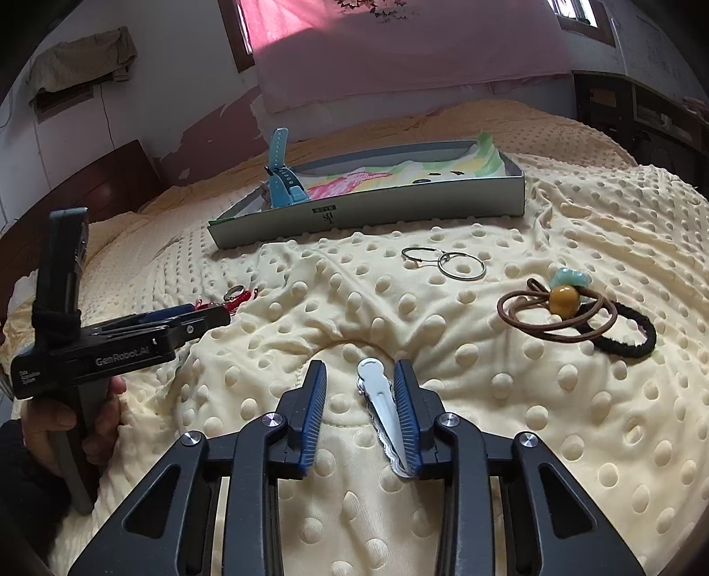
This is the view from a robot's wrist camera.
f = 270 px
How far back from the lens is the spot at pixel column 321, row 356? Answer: Approximately 13.8 centimeters.
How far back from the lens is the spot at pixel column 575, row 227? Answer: Approximately 16.3 centimeters.
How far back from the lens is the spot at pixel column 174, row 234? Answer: Approximately 46.0 centimeters.
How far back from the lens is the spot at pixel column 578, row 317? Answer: Approximately 10.0 centimeters.
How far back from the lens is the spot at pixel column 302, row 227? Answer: Approximately 25.6 centimeters.
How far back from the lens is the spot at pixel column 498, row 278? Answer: Approximately 13.4 centimeters.
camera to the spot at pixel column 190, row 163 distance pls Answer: Approximately 125.0 centimeters.
